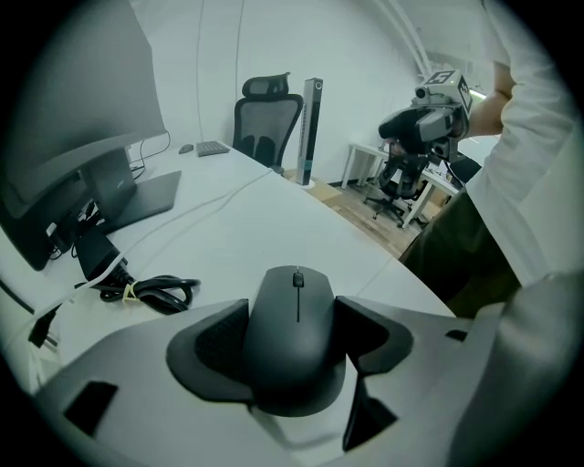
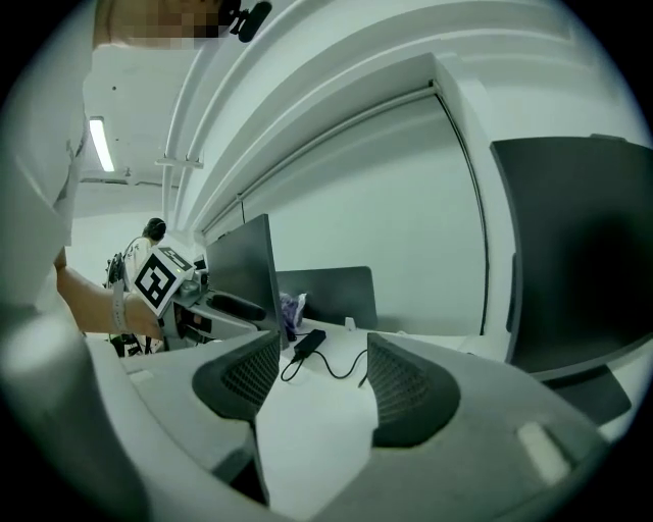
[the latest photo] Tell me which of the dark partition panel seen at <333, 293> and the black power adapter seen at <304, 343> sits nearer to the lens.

the black power adapter

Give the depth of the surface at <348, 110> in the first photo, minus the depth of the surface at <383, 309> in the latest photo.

59.6 centimeters

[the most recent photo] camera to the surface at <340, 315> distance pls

approximately 57.8 centimeters

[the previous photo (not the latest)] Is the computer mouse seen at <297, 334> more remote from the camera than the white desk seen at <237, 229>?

no

